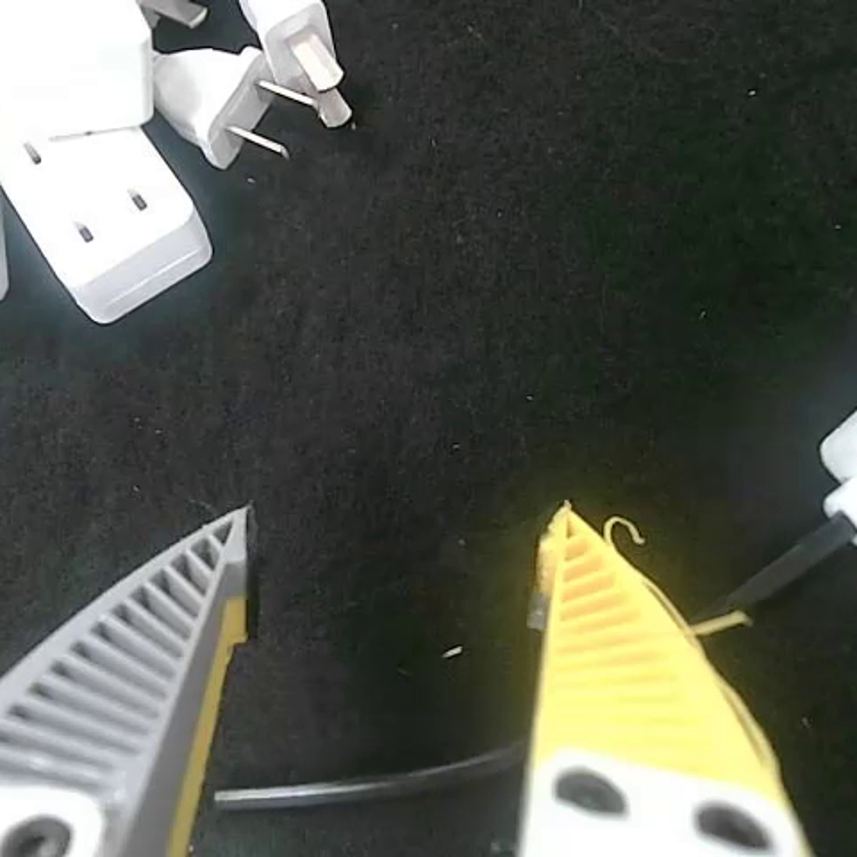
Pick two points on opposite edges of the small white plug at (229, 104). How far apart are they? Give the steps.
True size ~ 2.3 cm
Edges: (164, 116), (270, 98)
Size in pixels = sqrt((270 - 164)**2 + (116 - 98)**2) = 108 px
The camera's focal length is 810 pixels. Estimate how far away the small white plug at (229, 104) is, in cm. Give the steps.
Depth = focal length * true size / size in pixels = 810 * 2.3 / 108 = 17.2 cm
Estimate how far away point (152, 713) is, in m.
0.087
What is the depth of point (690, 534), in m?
0.161
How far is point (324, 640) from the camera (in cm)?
15.8
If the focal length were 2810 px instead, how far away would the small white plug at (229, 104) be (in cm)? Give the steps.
Depth = focal length * true size / size in pixels = 2810 * 2.3 / 108 = 59.8 cm
